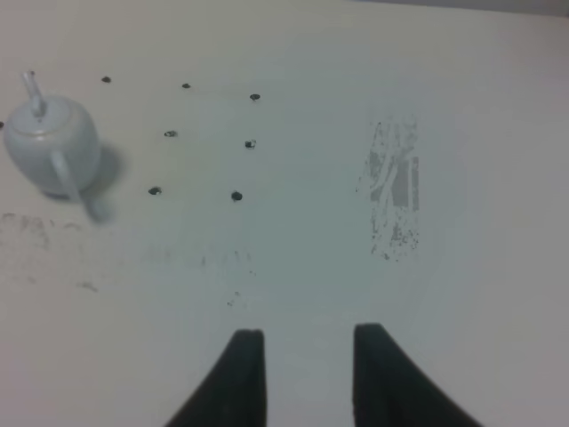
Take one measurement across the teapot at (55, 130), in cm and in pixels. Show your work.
Real span ≈ 7.2 cm
Opposite edges: (26, 177), (74, 101)
Span in the image = √((74 - 26)² + (177 - 101)²) = 90 px
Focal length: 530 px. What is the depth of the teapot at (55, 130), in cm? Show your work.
Distance = focal length · real span / span in the image = 530 · 7.2 / 90 = 42.4 cm
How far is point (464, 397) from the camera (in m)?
0.353
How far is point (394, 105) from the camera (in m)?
0.548
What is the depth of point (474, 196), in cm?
46.6
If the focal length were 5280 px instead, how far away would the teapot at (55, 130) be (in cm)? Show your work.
Distance = focal length · real span / span in the image = 5280 · 7.2 / 90 = 422.4 cm
